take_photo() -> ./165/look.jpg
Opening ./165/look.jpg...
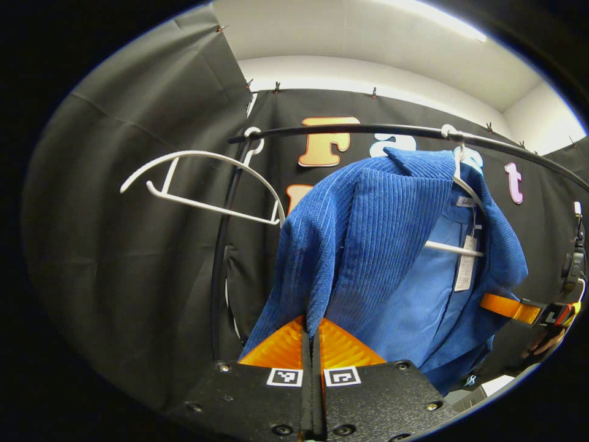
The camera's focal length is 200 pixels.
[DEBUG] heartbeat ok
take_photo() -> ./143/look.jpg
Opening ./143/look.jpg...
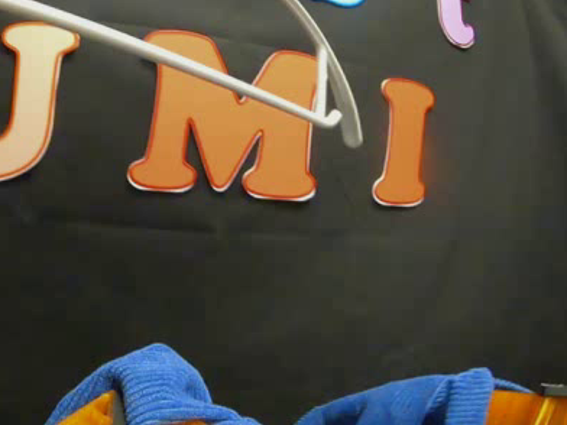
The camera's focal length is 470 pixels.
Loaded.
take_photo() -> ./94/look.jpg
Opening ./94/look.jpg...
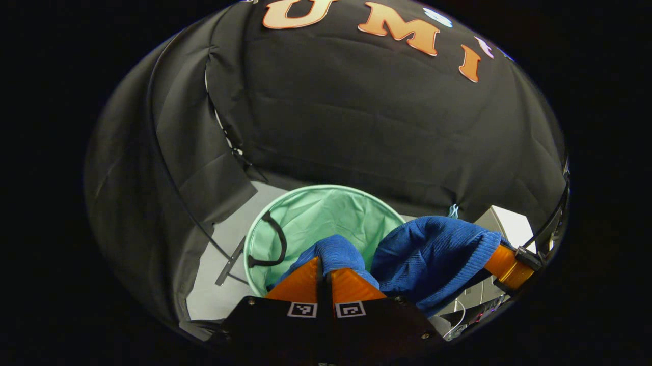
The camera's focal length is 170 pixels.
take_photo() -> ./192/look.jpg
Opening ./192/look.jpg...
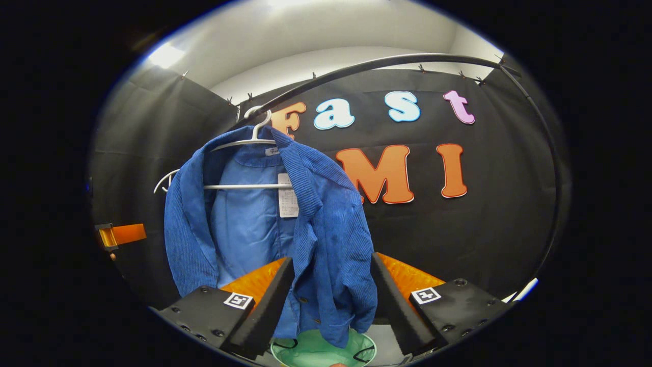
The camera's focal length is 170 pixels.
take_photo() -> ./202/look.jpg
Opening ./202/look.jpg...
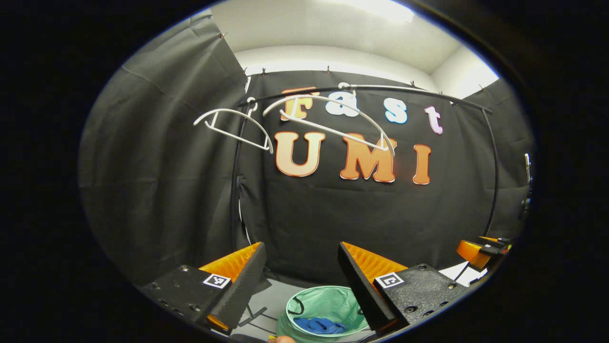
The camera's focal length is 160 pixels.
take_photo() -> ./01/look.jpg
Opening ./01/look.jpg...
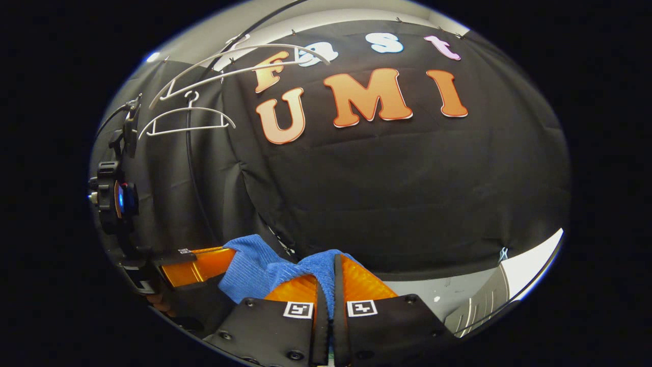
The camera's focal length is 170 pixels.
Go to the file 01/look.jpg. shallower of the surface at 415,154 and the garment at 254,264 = garment at 254,264
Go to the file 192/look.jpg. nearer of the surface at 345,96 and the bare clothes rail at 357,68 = bare clothes rail at 357,68
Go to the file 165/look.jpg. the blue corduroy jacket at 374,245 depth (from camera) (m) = 0.12
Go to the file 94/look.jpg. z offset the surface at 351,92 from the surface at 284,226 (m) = 0.15
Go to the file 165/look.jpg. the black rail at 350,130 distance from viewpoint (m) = 0.26
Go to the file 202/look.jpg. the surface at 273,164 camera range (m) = 0.98
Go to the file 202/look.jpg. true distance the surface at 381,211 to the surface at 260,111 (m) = 1.14
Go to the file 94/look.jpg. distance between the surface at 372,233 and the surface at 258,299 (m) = 0.43
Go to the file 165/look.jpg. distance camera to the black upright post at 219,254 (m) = 0.33
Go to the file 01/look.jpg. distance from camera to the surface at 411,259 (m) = 0.81
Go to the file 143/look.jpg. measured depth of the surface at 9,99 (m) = 0.64
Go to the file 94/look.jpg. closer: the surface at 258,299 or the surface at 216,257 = surface at 258,299
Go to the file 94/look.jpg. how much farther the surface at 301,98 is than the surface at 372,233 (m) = 0.16
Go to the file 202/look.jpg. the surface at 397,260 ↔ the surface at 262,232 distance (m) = 1.05
